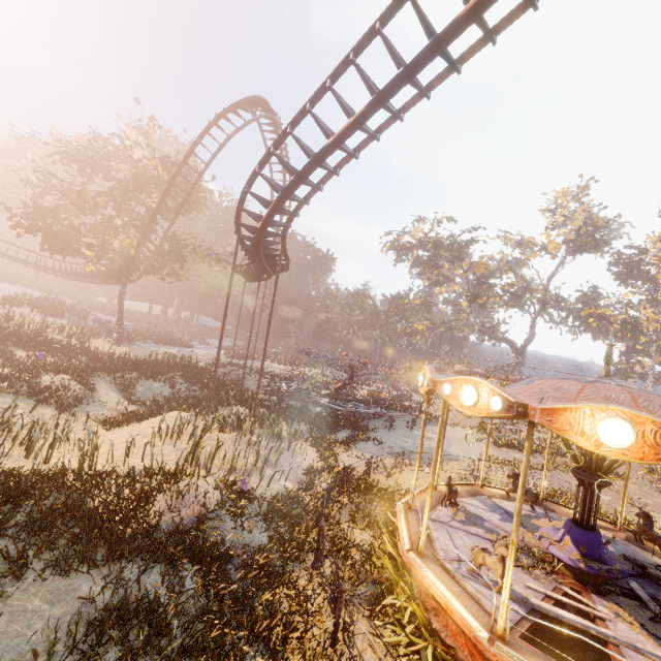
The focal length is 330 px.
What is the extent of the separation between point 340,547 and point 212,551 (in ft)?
11.7

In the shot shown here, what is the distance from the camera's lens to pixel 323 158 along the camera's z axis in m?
10.6

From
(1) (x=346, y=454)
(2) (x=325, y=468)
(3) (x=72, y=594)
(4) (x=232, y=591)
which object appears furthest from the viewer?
(1) (x=346, y=454)

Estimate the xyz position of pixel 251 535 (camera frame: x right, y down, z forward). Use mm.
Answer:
(-2107, 5467, 8812)

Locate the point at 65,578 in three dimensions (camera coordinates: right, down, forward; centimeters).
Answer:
(-474, 445, 592)

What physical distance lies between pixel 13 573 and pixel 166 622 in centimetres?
294

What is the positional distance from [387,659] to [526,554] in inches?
154

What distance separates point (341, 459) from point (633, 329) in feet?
172

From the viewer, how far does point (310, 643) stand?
235 inches

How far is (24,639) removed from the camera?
15.3 ft

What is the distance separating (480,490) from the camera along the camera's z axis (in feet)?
35.6

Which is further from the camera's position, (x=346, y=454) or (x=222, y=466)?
(x=346, y=454)

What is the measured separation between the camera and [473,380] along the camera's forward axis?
19.4 feet

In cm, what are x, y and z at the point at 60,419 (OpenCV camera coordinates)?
(-1148, 380, 1405)

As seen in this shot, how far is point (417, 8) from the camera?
299 inches

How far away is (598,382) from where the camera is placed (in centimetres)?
685

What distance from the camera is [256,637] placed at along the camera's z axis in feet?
19.7

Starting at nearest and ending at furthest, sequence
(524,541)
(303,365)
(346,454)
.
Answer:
(524,541) < (346,454) < (303,365)

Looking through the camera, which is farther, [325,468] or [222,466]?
[325,468]

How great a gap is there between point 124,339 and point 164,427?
28.2 meters

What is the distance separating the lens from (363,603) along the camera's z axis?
7602mm

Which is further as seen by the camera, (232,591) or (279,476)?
(279,476)

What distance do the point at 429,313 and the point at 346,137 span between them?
70382mm
